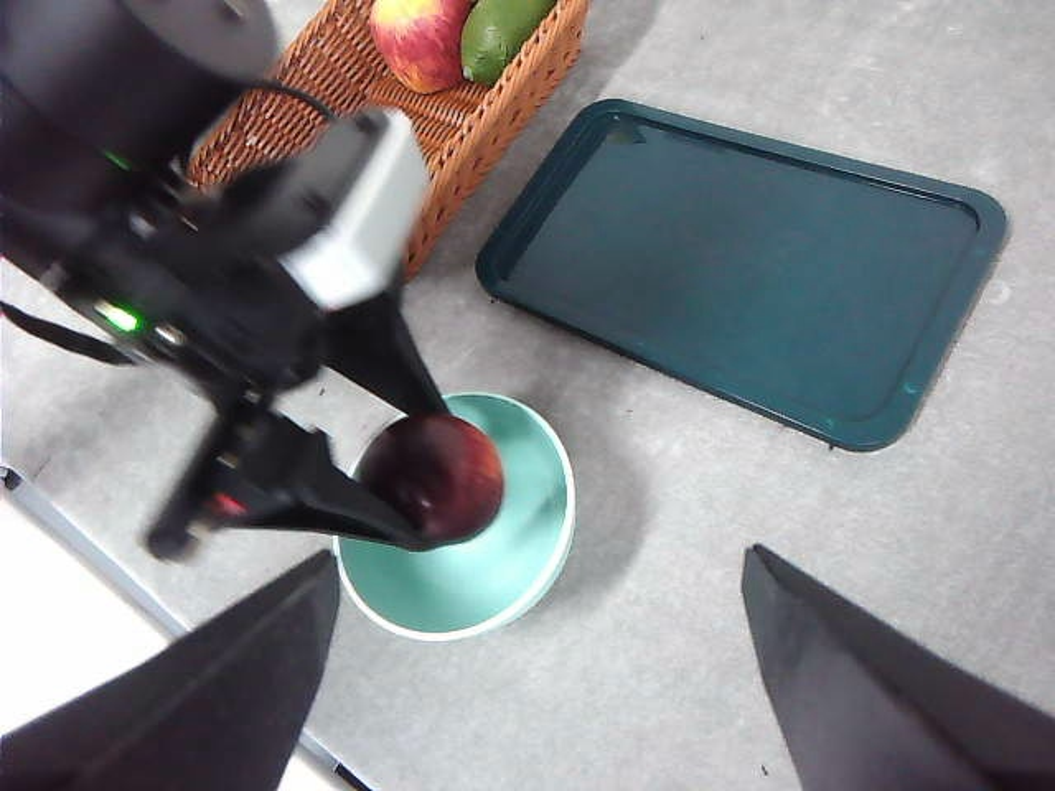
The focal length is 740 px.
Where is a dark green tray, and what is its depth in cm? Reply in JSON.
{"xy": [797, 280], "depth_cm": 40.8}
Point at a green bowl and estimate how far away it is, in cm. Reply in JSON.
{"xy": [464, 589], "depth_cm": 38.1}
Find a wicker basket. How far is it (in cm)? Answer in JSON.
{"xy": [467, 124], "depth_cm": 44.8}
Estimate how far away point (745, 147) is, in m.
0.455
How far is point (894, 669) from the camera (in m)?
0.082
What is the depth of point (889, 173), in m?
0.417
